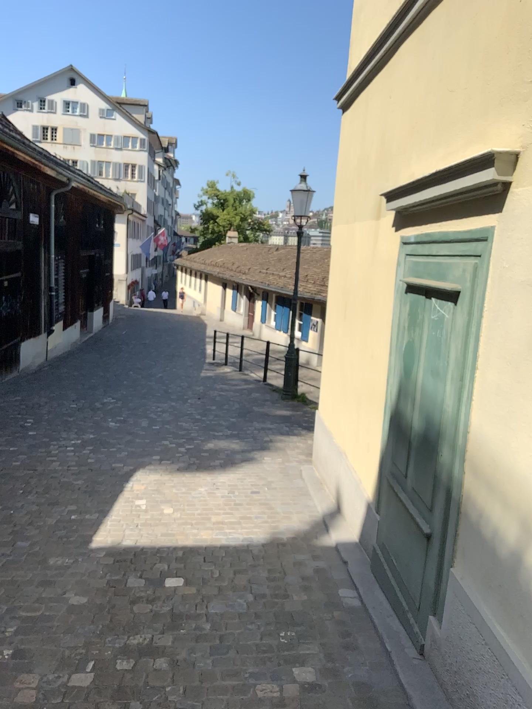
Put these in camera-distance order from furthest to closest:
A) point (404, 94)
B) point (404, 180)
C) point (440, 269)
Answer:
point (404, 94) → point (404, 180) → point (440, 269)

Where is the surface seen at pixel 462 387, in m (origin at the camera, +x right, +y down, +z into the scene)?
(0.77, 0.14, 2.35)

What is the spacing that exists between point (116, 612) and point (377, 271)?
2566mm

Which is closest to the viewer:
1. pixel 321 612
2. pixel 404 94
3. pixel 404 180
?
pixel 321 612

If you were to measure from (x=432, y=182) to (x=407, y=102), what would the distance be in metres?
0.97

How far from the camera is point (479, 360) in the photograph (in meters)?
2.21

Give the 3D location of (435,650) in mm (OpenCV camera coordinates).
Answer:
(696, 1239, 2471)

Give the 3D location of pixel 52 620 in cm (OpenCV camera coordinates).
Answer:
(-104, 130, 289)

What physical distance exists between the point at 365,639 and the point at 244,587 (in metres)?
0.81

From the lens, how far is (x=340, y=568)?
3.62 m

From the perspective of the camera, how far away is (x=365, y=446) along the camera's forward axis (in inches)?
159

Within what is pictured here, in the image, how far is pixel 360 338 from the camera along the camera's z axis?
4.36 meters

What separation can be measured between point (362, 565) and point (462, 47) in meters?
2.83

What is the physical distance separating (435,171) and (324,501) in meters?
2.93

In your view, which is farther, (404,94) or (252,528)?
(252,528)

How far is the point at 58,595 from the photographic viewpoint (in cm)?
316

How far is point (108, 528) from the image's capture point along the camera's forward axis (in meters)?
4.14

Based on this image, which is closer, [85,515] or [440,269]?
[440,269]

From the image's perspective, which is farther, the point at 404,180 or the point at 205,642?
the point at 404,180

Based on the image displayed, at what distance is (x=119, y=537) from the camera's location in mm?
4020

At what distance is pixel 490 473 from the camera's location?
2092 millimetres

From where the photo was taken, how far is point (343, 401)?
4.68m

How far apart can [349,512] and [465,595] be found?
2040mm
